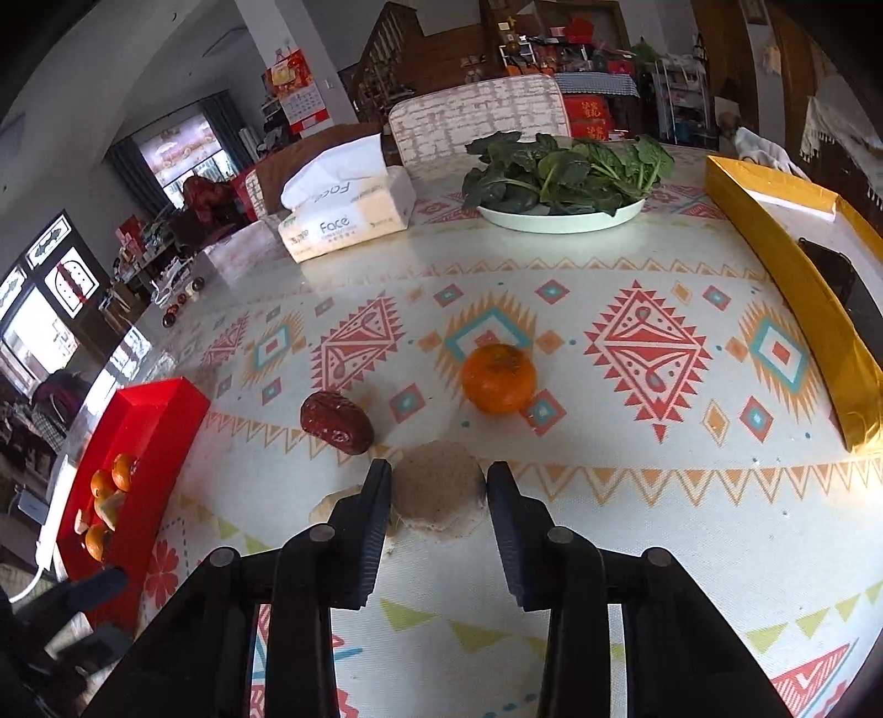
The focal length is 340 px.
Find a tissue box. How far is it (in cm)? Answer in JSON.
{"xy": [357, 210], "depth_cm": 29.6}
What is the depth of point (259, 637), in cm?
11.4
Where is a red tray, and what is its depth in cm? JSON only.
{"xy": [173, 410], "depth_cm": 20.5}
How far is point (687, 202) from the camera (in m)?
0.224
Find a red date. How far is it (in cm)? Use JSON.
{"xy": [329, 417], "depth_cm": 15.6}
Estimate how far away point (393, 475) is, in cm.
11.6
